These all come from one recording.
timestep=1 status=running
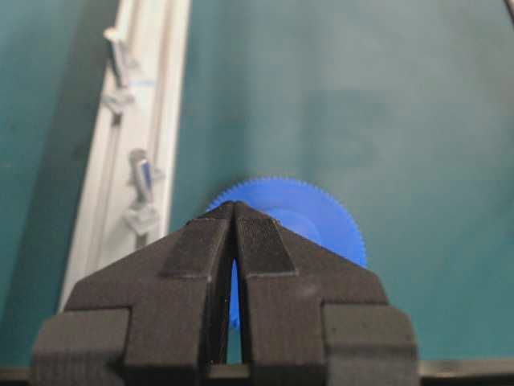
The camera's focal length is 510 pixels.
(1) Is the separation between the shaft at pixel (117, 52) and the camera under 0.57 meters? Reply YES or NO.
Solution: YES.
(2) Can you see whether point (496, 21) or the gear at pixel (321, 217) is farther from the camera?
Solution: Point (496, 21).
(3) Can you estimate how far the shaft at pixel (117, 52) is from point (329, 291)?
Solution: 0.335 meters.
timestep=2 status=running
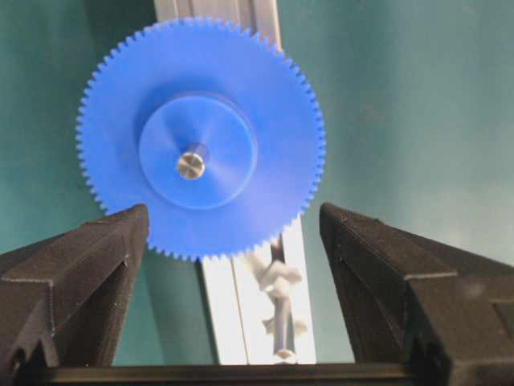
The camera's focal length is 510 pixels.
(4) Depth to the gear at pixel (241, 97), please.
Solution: 0.233 meters.
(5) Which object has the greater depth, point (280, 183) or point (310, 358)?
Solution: Point (310, 358).
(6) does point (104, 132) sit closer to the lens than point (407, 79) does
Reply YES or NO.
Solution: YES.
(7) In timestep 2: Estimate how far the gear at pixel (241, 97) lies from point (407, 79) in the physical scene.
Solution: 0.102 meters.
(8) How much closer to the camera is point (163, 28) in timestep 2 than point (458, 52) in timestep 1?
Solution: 0.299 meters.
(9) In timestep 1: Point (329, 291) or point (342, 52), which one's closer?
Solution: Point (329, 291).
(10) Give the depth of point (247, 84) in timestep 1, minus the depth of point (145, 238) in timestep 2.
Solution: 0.302 meters.
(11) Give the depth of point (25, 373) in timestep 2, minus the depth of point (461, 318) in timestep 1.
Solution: -0.283 meters.
